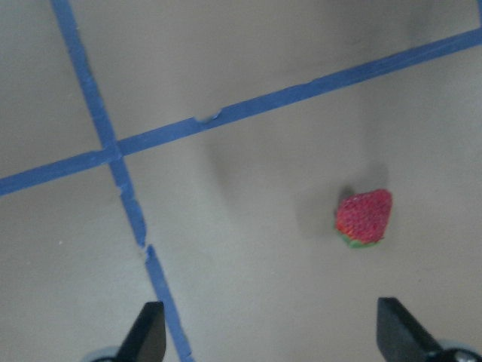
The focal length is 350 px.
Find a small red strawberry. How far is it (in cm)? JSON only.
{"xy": [364, 213], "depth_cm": 20.6}
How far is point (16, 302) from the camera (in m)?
0.228
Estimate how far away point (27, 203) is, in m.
0.216
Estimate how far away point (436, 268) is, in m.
0.246
